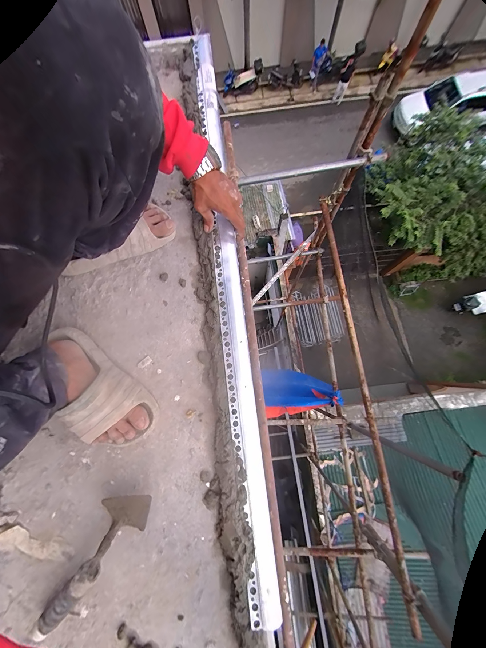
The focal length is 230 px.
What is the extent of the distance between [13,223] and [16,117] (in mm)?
103

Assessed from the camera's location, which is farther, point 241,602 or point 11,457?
point 241,602

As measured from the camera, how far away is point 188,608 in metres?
0.36

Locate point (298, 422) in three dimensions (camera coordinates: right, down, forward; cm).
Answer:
(50.8, 90.7, 214.6)

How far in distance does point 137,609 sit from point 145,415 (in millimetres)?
289

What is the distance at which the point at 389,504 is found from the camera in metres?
1.50

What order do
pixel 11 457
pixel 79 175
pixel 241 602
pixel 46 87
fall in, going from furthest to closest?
pixel 241 602 → pixel 11 457 → pixel 79 175 → pixel 46 87

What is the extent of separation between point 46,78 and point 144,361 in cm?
38.2

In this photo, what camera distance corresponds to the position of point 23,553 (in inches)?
14.78

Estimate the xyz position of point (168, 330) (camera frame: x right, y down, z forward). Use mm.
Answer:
(-146, 12, 455)

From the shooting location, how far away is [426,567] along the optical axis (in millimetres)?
1711

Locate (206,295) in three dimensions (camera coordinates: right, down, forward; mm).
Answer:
(-71, -56, 460)

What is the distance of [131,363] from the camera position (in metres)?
0.44

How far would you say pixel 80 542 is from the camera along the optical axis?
0.38 metres

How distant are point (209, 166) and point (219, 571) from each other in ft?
2.17

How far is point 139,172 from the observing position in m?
0.22

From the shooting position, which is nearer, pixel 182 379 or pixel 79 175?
pixel 79 175

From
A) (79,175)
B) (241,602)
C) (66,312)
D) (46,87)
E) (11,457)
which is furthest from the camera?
(66,312)

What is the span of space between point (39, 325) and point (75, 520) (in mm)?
354

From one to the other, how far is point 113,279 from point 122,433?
29.4 cm

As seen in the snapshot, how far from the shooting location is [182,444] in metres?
0.41

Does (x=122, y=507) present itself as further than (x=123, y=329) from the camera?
No

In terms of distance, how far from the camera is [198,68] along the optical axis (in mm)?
576
